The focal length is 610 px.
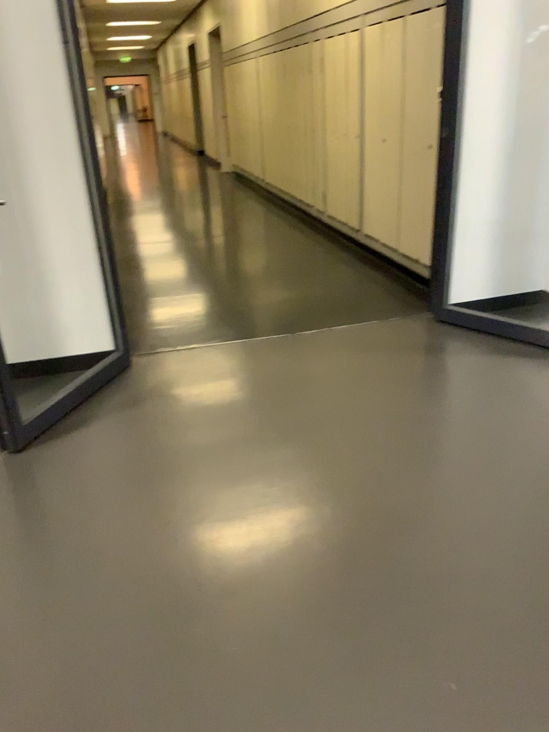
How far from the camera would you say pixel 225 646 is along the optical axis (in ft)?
5.44

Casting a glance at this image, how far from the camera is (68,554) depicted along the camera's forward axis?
2018 mm

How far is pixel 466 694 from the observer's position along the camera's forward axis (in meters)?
1.49

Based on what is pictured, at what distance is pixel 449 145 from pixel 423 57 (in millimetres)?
795

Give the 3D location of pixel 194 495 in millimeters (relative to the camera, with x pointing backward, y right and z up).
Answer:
(-2303, -297, -515)

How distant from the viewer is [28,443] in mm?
2664

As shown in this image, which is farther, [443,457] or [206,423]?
[206,423]

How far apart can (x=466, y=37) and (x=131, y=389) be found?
258 cm

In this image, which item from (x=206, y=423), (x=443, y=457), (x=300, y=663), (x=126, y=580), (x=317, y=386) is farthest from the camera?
(x=317, y=386)

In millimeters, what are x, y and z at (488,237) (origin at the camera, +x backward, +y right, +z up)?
(-3770, 1329, 744)

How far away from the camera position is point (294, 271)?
4.89 meters

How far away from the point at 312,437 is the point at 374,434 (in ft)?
0.89

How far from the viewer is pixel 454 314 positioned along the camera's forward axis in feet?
12.4

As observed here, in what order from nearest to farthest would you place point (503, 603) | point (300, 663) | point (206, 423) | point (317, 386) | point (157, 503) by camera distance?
point (300, 663) < point (503, 603) < point (157, 503) < point (206, 423) < point (317, 386)

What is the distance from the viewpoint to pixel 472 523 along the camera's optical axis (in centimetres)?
207

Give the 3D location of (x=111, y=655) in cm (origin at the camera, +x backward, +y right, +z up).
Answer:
(-165, -44, -80)

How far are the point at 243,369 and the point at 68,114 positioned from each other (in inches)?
60.1

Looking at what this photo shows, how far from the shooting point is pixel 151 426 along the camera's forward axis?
2.80 meters

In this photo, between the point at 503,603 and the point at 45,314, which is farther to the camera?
the point at 45,314

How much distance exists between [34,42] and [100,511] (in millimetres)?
2139

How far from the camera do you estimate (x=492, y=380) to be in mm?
3053

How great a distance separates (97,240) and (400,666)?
8.17 ft

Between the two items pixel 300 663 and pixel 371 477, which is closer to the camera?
pixel 300 663
